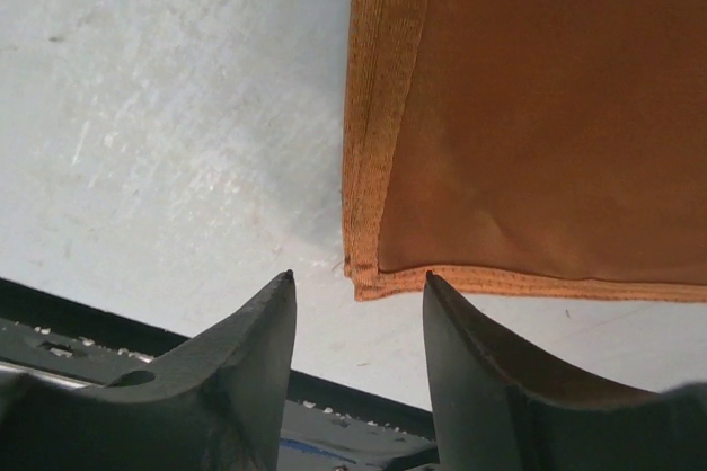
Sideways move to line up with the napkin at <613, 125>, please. 0.066 m to the right.
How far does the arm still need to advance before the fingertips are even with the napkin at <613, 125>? I'd say 0.017 m.
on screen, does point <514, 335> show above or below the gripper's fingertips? In the shot, point <514, 335> is below the gripper's fingertips.
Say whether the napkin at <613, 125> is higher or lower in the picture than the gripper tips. The napkin at <613, 125> is higher in the picture.
